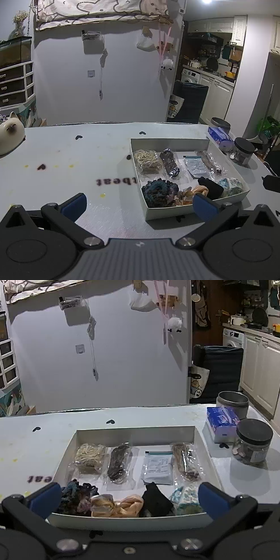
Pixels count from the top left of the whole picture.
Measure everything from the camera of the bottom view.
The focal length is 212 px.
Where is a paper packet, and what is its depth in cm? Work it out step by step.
Position in the image: (157, 466)
Edges: (142, 468), (172, 467)
Size in pixels = √((172 − 142)² + (468 − 467)²) = 30 px
Physical size ≈ 7.1 cm
Depth = focal length × physical size ÷ size in pixels = 212 × 7.1 ÷ 30 = 50.2 cm
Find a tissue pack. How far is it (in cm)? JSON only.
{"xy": [222, 420], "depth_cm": 53.9}
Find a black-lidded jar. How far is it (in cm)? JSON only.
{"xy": [254, 441], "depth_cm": 43.1}
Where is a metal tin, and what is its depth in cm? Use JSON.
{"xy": [232, 402], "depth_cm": 61.4}
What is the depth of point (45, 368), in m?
1.300
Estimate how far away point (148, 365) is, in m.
1.290
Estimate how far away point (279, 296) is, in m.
1.426
